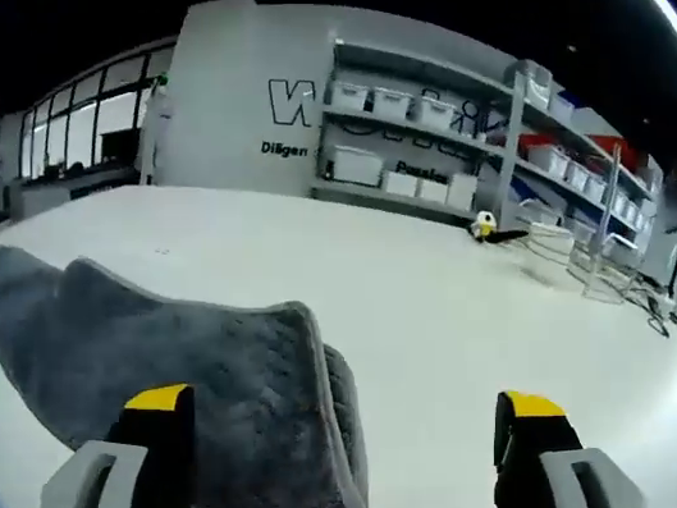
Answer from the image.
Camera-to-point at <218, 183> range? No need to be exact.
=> Its depth is about 248 cm.
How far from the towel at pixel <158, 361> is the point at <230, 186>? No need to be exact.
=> approx 266 cm
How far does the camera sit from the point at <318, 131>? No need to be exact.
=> About 237 cm from the camera.
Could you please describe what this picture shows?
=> A gripper with yellow-tipped fingers is positioned over a white table bearing a folded grey cloth, with shelves of white bins and a wall with lettering in the background.
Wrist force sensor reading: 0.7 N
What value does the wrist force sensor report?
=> The wrist force sensor reports 0.7 N.
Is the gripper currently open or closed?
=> Open
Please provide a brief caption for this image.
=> Gripper above a cloth on a white table
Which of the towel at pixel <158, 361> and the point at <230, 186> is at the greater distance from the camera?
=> Looks like the point at <230, 186>.
